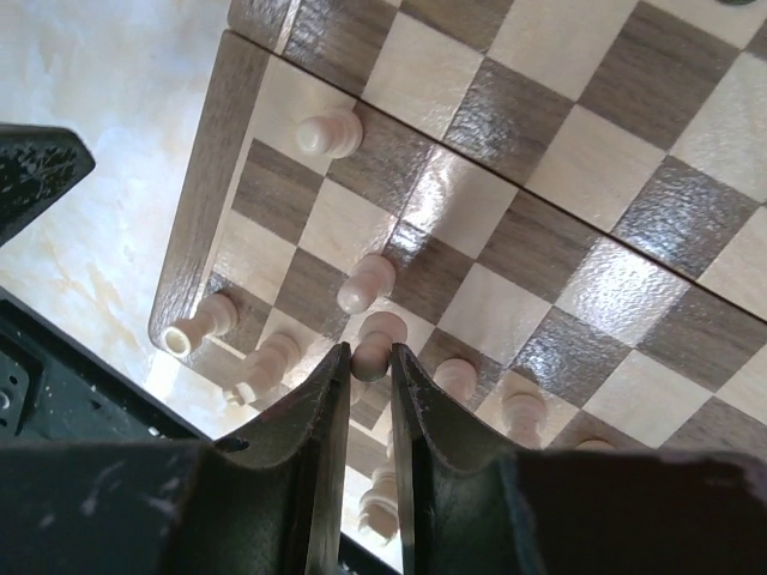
Q1. Is the gripper more to the left than the pale pawn at pixel 213,318 is? Write 1 for yes and 0 for no.
A1. 0

Q2. Project the fingertip-to-pale pawn at pixel 213,318 vector onto the approach axis: how long is it? A rough figure will do.
A2. about 3 cm

